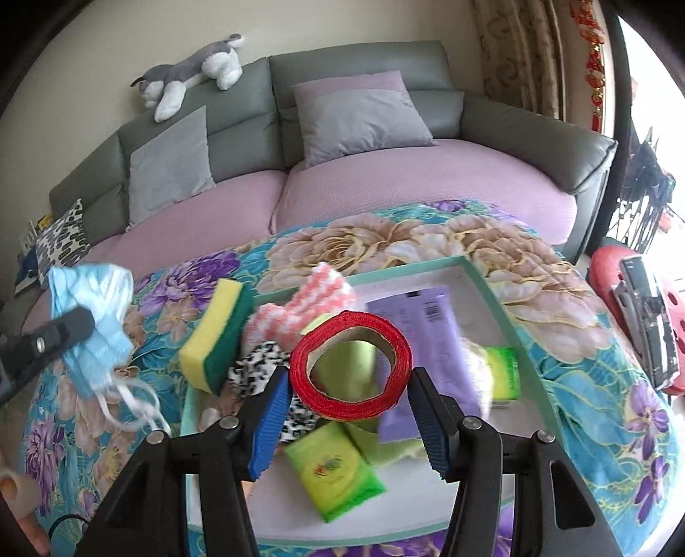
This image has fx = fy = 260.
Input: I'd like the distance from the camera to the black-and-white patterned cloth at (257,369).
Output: Somewhere near 16.8 cm.
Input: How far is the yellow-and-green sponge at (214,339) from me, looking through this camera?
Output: 18.6 cm, roughly.
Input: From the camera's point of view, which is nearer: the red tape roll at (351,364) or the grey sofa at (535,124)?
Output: Should be the red tape roll.
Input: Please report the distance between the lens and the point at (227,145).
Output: 77.8 cm.
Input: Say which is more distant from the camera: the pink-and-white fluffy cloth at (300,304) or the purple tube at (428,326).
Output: The pink-and-white fluffy cloth is farther.
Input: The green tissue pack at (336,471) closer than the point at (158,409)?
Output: yes
